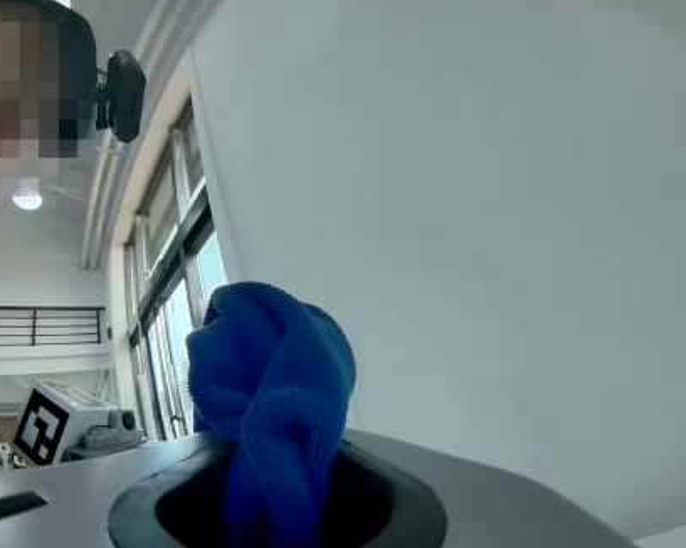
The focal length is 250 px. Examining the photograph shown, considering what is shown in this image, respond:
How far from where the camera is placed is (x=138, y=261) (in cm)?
292.4

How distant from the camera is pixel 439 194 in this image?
561 millimetres

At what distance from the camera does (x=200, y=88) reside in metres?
1.45

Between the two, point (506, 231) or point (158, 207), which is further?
point (158, 207)

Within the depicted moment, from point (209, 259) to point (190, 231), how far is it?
269 millimetres

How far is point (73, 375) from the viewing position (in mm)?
2759

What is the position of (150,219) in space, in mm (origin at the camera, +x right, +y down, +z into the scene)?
(-2821, -902, 3100)

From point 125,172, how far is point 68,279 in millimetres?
2658

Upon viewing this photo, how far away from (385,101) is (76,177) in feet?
15.92

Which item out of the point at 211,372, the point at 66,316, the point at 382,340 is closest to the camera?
the point at 211,372

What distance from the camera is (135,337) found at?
2773mm

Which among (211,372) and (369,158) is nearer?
(211,372)

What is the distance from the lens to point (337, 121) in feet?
2.42

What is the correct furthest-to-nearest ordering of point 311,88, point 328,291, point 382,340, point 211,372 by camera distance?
point 311,88
point 328,291
point 382,340
point 211,372

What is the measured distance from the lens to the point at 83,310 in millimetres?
3141

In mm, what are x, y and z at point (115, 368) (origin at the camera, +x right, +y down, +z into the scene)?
(-3236, 1342, 2569)

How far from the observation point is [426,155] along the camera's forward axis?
58.2 cm

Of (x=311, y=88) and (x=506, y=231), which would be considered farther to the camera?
(x=311, y=88)

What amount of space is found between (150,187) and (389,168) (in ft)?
12.79

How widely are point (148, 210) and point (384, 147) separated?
4.01 metres

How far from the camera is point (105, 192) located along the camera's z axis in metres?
2.75

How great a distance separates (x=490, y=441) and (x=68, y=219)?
5.99 meters

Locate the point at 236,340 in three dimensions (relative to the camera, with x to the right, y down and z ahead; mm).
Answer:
(-40, 25, 88)
